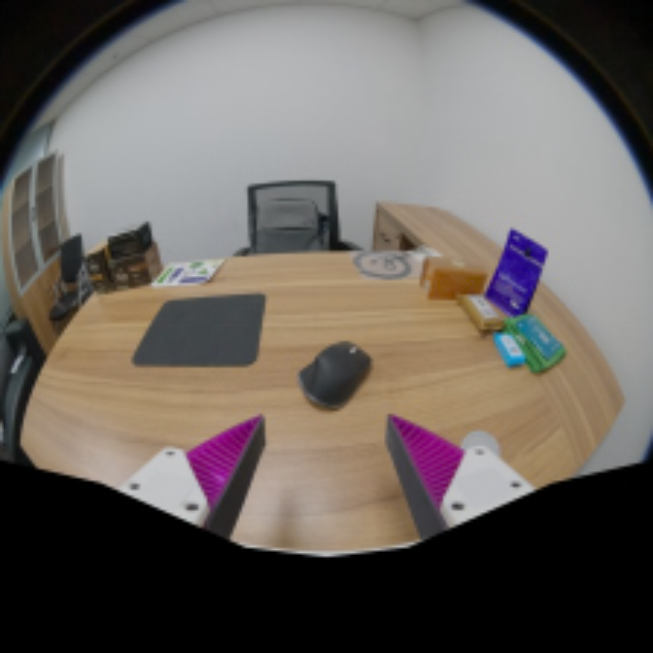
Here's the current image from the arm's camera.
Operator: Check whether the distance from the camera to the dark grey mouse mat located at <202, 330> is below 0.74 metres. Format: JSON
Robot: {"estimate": true}
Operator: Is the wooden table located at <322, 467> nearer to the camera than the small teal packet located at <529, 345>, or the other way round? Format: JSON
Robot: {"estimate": "wooden table"}
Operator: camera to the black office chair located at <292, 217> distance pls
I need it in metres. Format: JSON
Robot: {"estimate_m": 1.018}
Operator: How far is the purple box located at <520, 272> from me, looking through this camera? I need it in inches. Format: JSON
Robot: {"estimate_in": 18.2}
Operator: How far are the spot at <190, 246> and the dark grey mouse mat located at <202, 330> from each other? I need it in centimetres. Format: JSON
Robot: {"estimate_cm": 166.1}
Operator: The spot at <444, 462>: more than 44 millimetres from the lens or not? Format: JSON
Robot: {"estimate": true}
